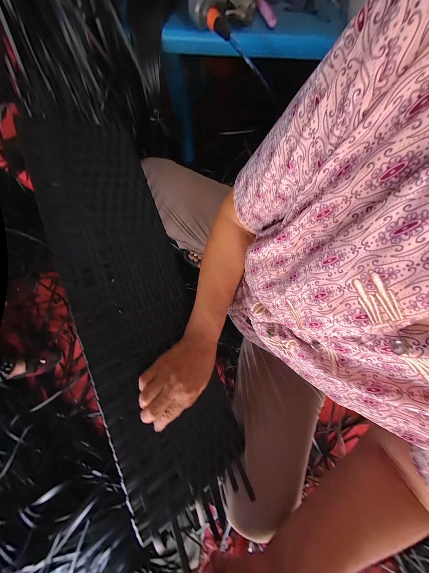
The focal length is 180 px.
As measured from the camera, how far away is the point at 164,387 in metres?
0.252

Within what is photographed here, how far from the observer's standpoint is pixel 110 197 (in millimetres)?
342

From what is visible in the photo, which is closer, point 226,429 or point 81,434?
point 226,429

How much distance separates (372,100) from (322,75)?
4.5 centimetres

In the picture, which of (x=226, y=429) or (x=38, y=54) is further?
(x=38, y=54)

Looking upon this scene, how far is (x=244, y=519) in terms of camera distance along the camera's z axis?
27.2 centimetres

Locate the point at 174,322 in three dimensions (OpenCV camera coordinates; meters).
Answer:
(-0.073, 0.065, 0.332)

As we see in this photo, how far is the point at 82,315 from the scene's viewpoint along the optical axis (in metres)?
0.273

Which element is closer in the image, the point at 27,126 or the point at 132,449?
the point at 132,449

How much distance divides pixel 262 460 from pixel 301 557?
9.8cm

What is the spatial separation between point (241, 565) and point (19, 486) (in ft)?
3.006

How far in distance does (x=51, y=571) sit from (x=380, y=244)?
1.255 meters

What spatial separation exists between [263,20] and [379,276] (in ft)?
2.220

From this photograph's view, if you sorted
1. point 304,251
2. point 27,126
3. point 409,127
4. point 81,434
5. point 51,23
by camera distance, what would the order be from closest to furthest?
point 409,127 → point 304,251 → point 27,126 → point 51,23 → point 81,434

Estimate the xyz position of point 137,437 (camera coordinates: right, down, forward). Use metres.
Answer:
(-0.110, 0.215, 0.261)

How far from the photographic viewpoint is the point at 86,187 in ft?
1.085

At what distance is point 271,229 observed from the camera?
0.224m

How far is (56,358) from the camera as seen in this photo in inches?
29.56

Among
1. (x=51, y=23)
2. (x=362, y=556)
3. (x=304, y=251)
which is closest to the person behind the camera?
(x=304, y=251)

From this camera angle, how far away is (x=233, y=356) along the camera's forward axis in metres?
0.752

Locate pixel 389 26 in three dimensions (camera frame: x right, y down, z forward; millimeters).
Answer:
(82, -122, 86)

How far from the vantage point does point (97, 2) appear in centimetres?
37.3

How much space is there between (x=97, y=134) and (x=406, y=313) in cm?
53.6
